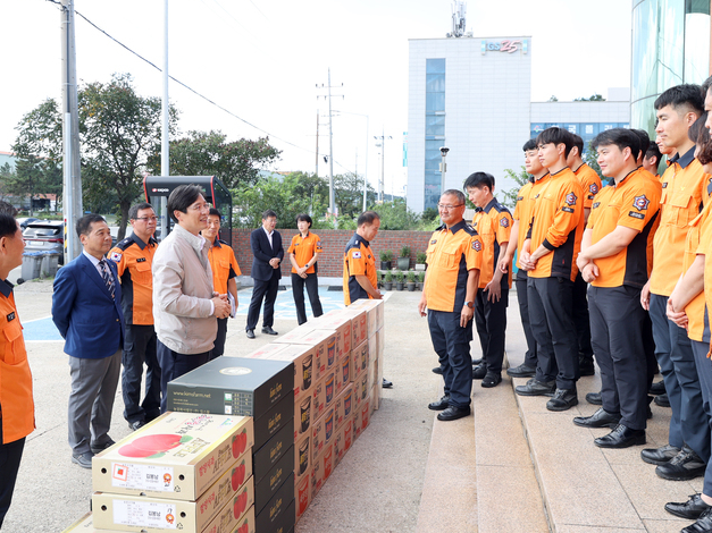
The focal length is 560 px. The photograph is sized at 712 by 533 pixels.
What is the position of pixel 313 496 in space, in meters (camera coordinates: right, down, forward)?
(-0.27, 1.46, 3.58)

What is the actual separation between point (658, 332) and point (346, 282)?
12.2ft

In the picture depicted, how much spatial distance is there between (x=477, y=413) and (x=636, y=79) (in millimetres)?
9428

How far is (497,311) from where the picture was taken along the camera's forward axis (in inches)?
211

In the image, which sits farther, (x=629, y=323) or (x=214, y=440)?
(x=629, y=323)

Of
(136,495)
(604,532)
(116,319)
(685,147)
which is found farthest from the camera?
(116,319)

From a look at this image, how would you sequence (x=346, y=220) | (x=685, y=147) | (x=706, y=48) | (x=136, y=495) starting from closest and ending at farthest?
1. (x=136, y=495)
2. (x=685, y=147)
3. (x=706, y=48)
4. (x=346, y=220)

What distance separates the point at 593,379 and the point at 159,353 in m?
3.67

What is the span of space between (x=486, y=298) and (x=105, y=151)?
830 inches

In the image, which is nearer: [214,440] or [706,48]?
[214,440]

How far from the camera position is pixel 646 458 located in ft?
10.4

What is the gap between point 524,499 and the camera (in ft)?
10.6

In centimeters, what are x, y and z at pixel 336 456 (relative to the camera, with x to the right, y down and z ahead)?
(-14, 138, 407)

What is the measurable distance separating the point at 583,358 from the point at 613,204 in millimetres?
2232

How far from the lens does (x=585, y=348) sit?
5259mm

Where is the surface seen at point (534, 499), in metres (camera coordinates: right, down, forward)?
(1.03, 1.34, 3.23)

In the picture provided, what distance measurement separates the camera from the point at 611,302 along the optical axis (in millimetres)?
3452

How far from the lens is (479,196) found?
18.8ft

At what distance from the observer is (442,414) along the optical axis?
475cm

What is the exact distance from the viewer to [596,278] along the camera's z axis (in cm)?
354

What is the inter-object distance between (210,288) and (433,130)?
50758 millimetres

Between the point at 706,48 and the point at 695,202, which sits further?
the point at 706,48

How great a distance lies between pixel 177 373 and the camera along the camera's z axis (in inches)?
146
